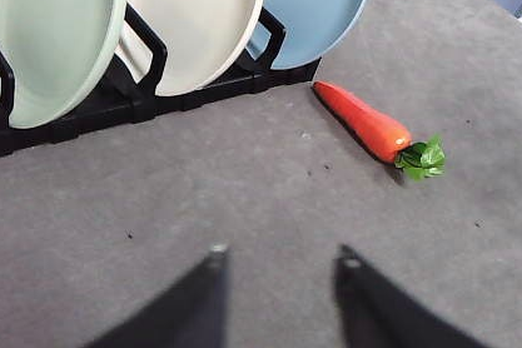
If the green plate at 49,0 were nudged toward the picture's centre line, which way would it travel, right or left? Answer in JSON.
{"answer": "right"}

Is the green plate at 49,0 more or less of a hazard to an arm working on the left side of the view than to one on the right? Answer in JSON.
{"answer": "more"}

